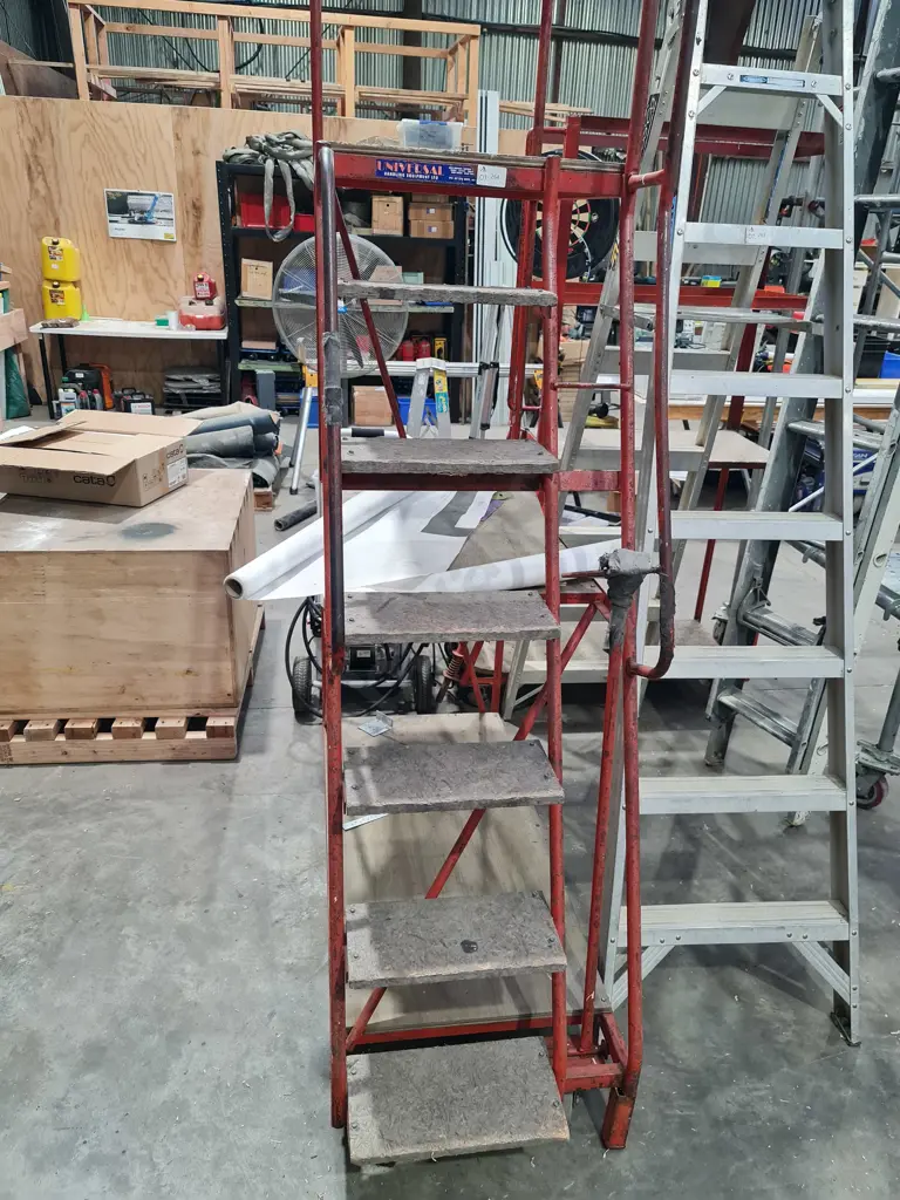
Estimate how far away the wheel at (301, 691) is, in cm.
313.8
